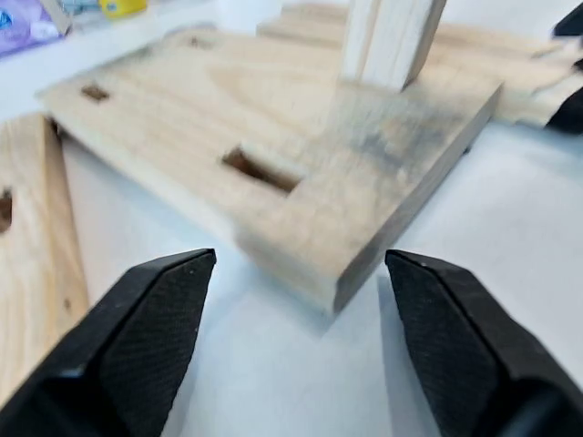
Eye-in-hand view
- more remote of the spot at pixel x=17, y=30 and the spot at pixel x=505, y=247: the spot at pixel x=17, y=30
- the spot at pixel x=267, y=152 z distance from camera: 108 mm
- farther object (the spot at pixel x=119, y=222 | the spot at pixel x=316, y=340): the spot at pixel x=119, y=222
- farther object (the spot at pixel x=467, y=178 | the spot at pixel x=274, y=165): the spot at pixel x=467, y=178
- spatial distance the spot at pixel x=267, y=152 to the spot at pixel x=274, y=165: 6 mm
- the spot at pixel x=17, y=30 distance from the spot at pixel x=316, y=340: 547 mm
